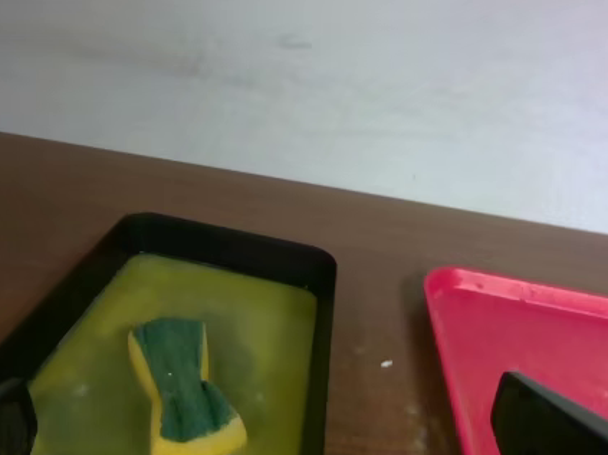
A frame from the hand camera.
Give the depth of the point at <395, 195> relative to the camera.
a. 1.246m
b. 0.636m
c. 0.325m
b.
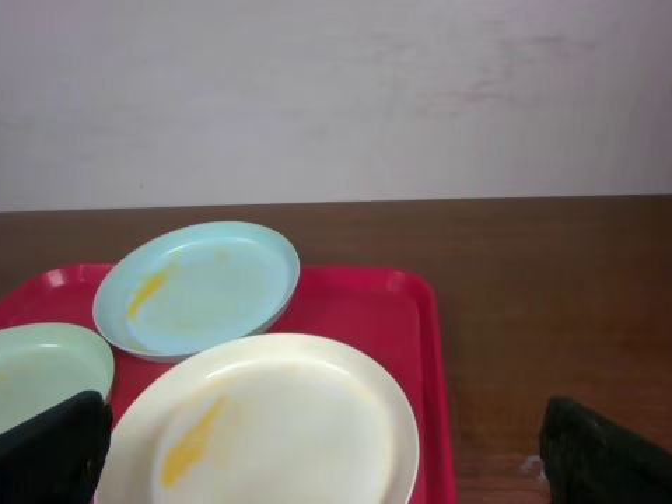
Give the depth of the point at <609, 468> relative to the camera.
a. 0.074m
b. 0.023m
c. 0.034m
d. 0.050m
a.
